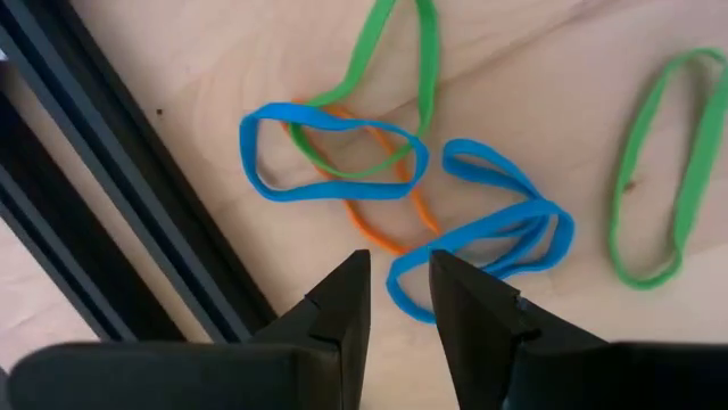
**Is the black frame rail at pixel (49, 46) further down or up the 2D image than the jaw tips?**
Up.

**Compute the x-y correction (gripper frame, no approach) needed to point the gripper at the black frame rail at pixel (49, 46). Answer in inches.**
Left by 4.7 inches; up by 2.6 inches.

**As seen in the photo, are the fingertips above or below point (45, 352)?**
Above.

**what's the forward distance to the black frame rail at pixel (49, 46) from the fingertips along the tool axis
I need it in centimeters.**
3.9 centimeters.

